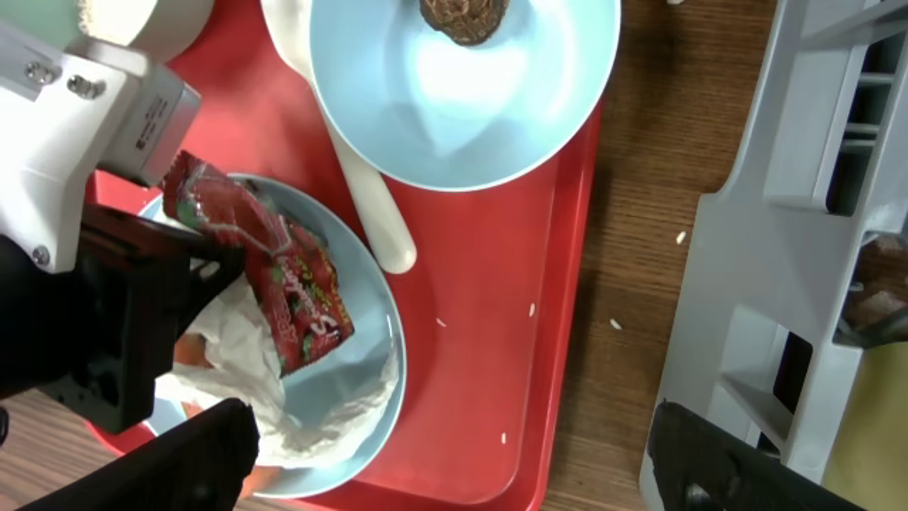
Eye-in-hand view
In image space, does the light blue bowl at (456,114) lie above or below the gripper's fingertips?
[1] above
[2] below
1
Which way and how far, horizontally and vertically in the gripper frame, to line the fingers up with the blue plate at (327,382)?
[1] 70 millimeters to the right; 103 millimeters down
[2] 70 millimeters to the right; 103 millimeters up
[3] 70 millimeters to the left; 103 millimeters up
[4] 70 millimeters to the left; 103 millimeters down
4
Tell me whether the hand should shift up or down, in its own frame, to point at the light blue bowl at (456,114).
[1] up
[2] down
1
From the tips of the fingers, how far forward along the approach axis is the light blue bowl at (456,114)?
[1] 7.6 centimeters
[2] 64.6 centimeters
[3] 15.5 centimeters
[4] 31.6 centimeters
3
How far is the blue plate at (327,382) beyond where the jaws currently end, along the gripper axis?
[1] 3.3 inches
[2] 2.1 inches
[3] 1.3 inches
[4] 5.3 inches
4
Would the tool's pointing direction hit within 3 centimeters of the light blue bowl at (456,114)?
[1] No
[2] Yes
1
